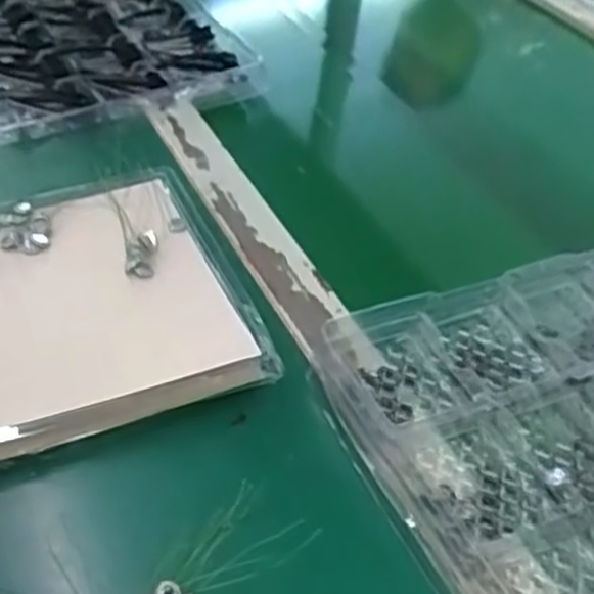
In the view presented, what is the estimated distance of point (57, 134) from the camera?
61.5cm

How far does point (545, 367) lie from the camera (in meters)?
0.43

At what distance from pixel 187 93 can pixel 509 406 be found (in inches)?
16.37

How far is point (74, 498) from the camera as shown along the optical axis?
361 millimetres

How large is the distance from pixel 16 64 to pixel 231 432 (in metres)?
0.46

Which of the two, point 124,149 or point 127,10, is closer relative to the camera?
point 124,149

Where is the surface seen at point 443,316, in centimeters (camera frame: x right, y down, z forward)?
(8.3, 1.3, 45.2)

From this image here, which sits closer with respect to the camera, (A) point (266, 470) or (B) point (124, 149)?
(A) point (266, 470)

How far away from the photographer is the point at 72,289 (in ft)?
1.48

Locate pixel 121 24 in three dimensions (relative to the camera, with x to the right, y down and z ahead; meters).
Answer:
(-0.176, -0.265, 0.758)

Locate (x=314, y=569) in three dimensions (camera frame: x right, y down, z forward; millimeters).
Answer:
(9, 141, 374)

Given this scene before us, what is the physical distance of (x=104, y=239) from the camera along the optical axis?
476 millimetres

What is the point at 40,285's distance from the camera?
0.45 metres

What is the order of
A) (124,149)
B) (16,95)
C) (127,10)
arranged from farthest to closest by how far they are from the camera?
1. (127,10)
2. (16,95)
3. (124,149)

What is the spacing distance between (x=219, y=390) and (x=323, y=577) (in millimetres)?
114

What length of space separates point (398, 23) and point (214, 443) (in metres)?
1.70

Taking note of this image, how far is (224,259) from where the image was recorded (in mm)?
500

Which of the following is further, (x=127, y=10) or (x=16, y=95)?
(x=127, y=10)

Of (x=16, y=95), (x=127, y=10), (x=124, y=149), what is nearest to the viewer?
(x=124, y=149)

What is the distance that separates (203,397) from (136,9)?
0.53 meters

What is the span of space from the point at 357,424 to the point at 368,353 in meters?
0.04

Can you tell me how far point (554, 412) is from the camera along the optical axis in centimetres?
41.1

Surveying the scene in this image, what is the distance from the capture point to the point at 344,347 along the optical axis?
0.42 metres
